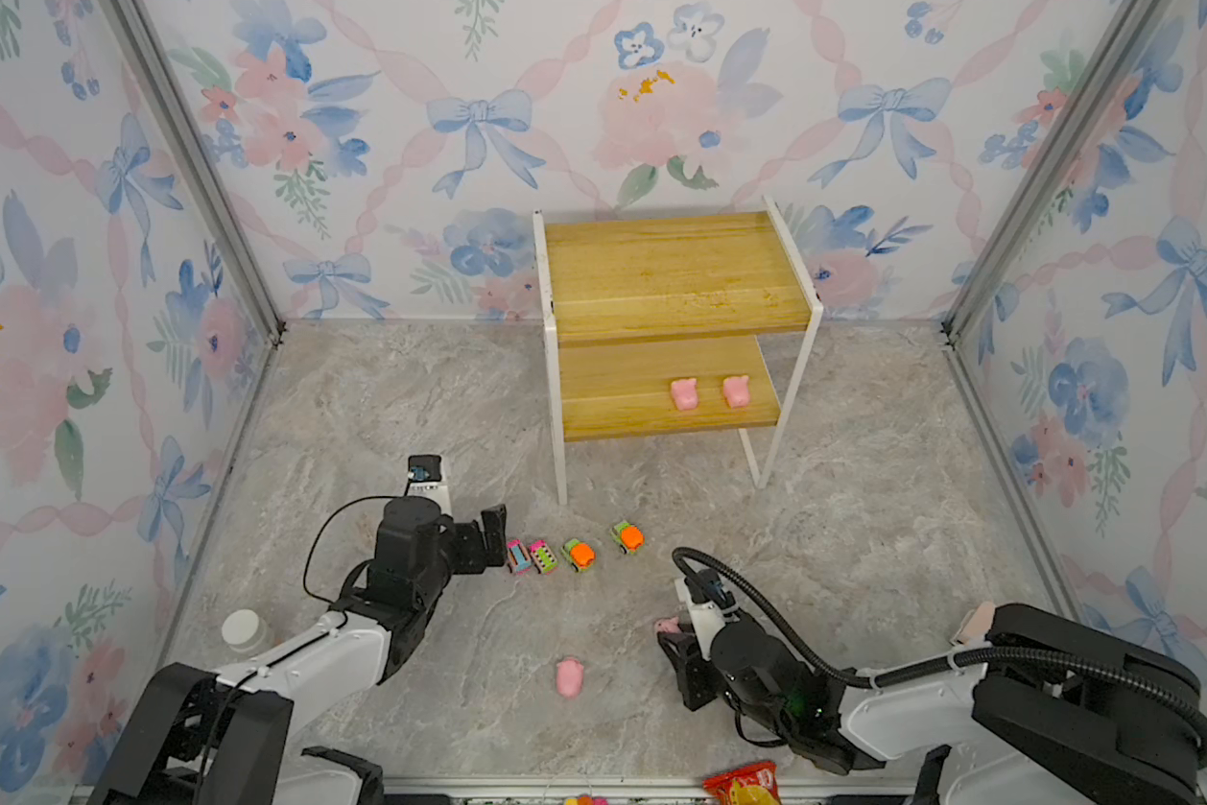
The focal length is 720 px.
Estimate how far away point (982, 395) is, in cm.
118.9
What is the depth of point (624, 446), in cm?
107.4
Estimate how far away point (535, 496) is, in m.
1.018
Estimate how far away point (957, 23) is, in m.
0.877
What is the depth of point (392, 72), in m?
0.932
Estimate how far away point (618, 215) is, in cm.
109.1
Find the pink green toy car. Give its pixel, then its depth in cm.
(545, 560), 92.4 cm
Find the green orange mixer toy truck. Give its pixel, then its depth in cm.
(578, 553), 93.1 cm
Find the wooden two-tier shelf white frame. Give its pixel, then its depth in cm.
(654, 320), 77.3 cm
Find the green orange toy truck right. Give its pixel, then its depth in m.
(629, 537), 0.946 m
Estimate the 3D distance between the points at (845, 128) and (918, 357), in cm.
41.2
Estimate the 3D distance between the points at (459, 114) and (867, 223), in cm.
63.3
